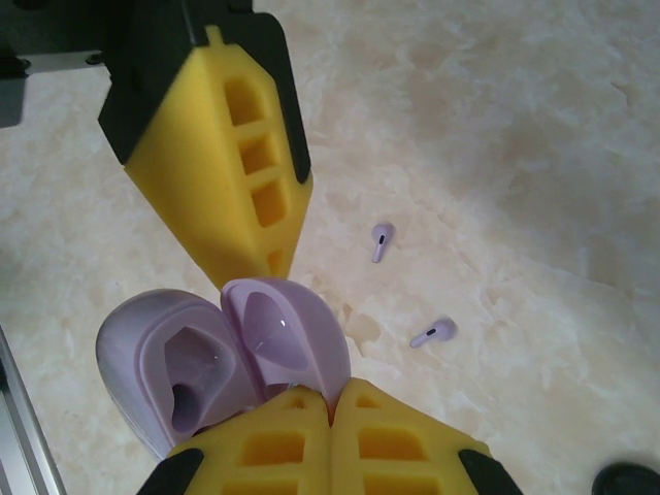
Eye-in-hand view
What's the distance from my viewpoint to the point at (78,17)?
A. 5.4 cm B. 26.6 cm C. 15.6 cm D. 9.2 cm
-> D. 9.2 cm
What's nearer the camera in this picture, the point at (481,39) or the point at (624,235)?
A. the point at (481,39) B. the point at (624,235)
-> B. the point at (624,235)
does the point at (568,418) sit further than 20 cm away from the lens
A. No B. Yes
-> B. Yes
